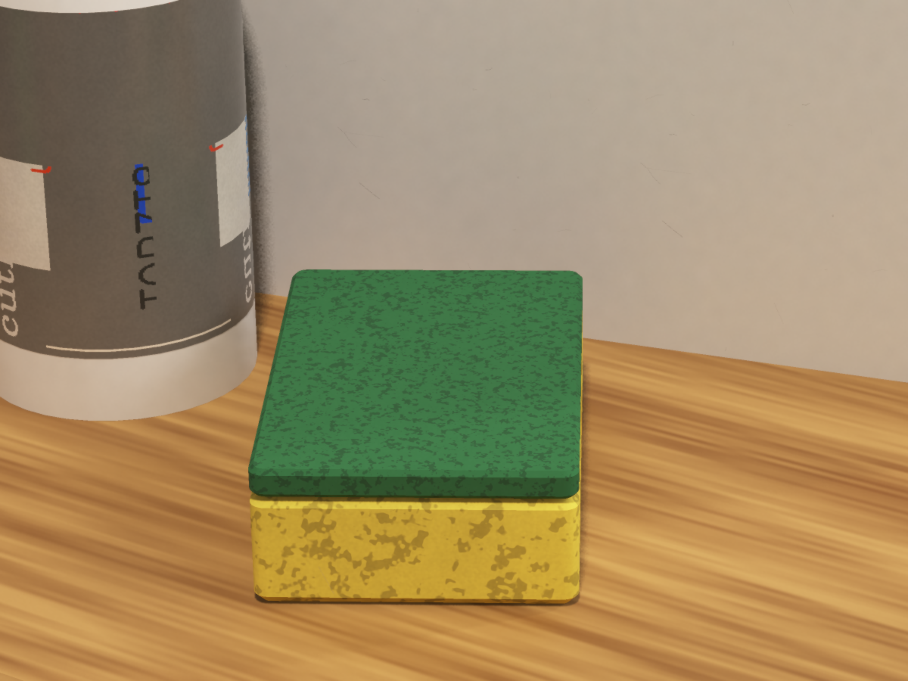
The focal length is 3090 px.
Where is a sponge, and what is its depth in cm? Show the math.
Pixel: (421, 439)
Opposite edges: (256, 434), (581, 437)
Size in the image = √((581 - 256)² + (437 - 434)²) = 325 px
True size ≈ 6.4 cm
Depth = focal length · true size / size in the image = 3090 · 6.4 / 325 = 60.8 cm
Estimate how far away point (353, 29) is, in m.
0.702
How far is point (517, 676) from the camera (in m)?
0.576
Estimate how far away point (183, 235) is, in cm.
66.5
